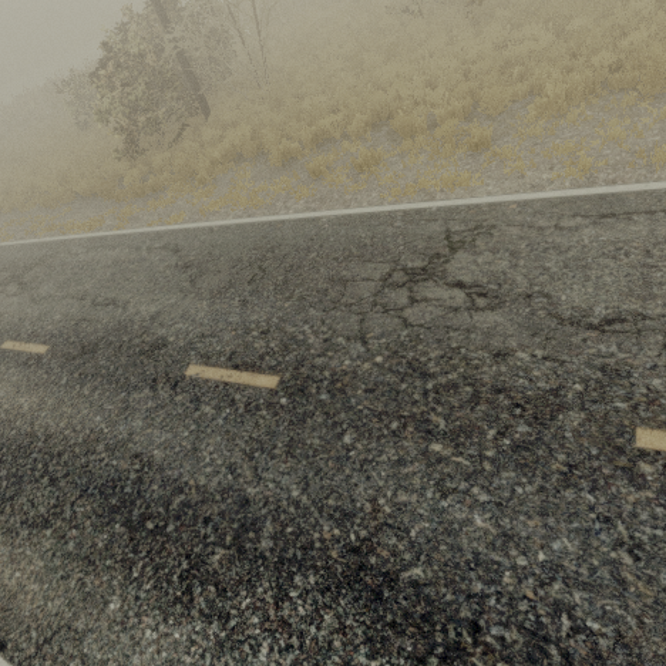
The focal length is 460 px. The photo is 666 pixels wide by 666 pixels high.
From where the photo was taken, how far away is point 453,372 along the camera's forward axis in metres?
4.91

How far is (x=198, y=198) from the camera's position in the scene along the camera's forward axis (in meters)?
10.5

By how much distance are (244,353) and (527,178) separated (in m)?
4.94

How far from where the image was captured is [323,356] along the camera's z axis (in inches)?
220

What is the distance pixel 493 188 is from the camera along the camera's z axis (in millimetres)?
7170

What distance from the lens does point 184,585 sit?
4278 millimetres

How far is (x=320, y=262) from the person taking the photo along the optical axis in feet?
22.8

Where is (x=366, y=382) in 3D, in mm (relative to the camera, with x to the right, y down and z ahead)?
(351, 536, 5143)

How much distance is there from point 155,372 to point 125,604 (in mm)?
2958

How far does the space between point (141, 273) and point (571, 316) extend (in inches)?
284

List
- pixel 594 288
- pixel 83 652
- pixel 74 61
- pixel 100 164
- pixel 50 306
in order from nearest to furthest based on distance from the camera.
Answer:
pixel 83 652 < pixel 594 288 < pixel 50 306 < pixel 100 164 < pixel 74 61

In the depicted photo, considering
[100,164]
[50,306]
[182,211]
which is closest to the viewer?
[50,306]

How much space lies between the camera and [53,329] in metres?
8.13

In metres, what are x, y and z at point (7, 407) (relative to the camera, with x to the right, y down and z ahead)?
(-5.31, 1.22, 6.96)

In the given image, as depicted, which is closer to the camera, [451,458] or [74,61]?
[451,458]

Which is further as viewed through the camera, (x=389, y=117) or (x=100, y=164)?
(x=100, y=164)

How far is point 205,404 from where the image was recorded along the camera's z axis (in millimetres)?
5661

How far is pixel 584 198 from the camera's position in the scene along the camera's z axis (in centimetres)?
620

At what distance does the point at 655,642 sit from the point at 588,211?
4621 mm

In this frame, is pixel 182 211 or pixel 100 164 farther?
pixel 100 164

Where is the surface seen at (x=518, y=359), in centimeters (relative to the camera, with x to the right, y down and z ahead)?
(183, 25, 478)

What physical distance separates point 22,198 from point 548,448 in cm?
1783
